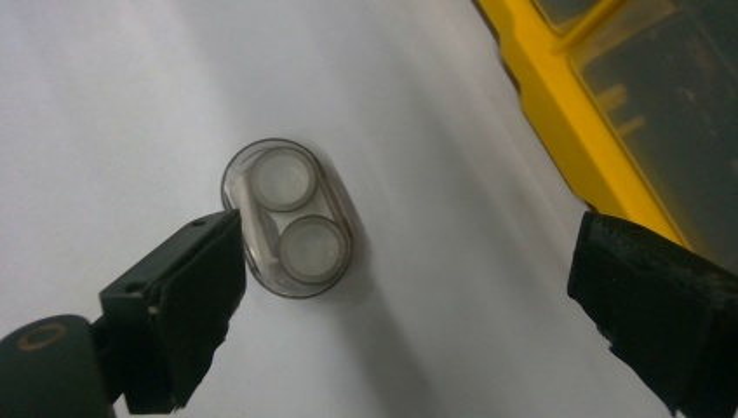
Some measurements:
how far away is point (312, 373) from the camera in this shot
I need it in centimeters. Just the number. 15.4
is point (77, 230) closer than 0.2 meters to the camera yes
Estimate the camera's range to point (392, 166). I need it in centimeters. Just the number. 17.1
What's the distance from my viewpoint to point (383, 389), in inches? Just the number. 6.2
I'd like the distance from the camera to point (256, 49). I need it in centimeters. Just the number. 17.3
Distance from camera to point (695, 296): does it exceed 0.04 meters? yes
